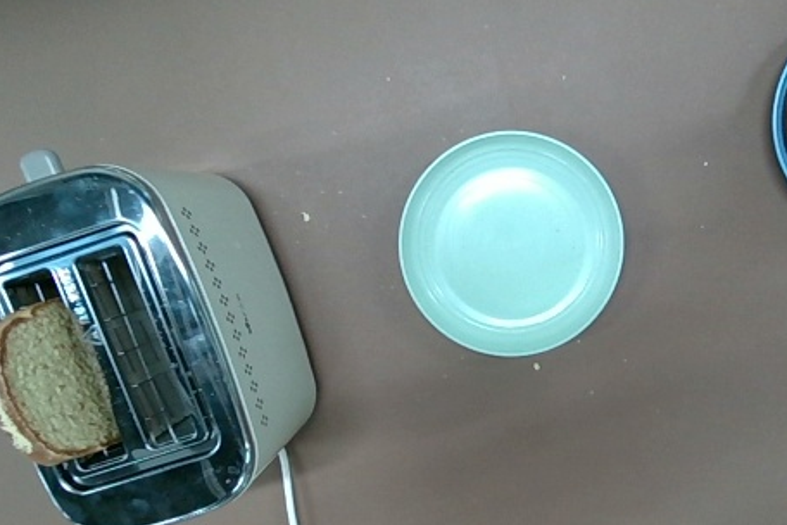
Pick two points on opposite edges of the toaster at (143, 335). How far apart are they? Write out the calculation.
True size ≈ 24.6 cm
Edge pixels: (70, 171), (220, 507)
Size in pixels = √((220 - 70)² + (507 - 171)²) = 368 px
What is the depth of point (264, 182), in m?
0.61
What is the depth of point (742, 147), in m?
0.60
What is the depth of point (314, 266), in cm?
61.9
